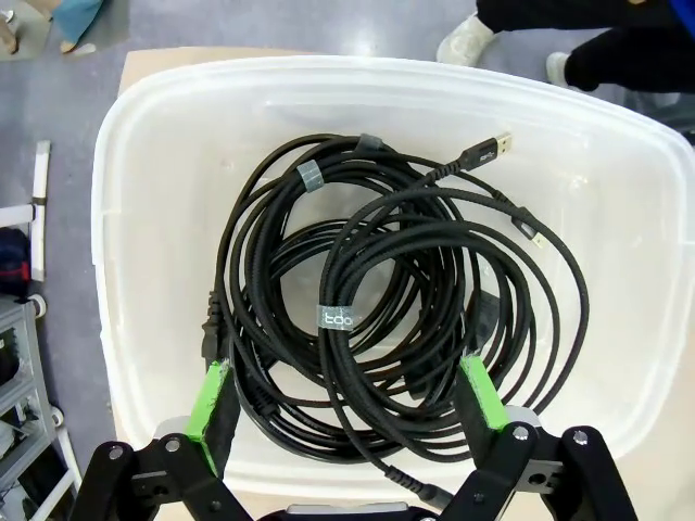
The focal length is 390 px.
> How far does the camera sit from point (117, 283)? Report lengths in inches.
Approximately 6.6 inches.
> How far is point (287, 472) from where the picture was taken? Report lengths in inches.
About 7.6 inches.
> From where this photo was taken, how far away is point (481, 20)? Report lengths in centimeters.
The depth is 92.3 centimeters.
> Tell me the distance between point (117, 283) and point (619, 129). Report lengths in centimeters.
26.8 centimeters or so.
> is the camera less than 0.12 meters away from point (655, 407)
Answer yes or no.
no
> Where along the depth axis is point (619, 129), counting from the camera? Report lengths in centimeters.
Point (619, 129) sits about 16.5 centimeters away.
